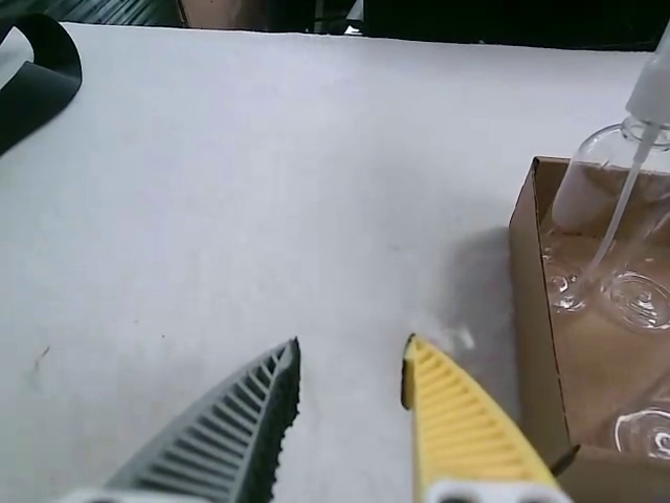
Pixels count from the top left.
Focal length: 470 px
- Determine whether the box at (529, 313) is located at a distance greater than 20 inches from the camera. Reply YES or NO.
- NO
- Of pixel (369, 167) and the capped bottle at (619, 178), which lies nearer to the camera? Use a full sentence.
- In this photo, of pixel (369, 167) and the capped bottle at (619, 178), the one closer to the camera is the capped bottle at (619, 178).
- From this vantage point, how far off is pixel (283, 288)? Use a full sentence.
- The camera's distance to pixel (283, 288) comes out to 10.1 inches.
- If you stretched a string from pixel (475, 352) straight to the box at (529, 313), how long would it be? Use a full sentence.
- The straight-line distance between pixel (475, 352) and the box at (529, 313) is 1.3 inches.
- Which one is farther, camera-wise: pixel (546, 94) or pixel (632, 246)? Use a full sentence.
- Of the two, pixel (546, 94) and pixel (632, 246), the farther is pixel (546, 94).
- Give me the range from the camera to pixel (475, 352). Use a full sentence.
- Pixel (475, 352) has a depth from the camera of 9.0 inches.
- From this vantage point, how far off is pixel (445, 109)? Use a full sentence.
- Pixel (445, 109) has a depth from the camera of 14.2 inches.
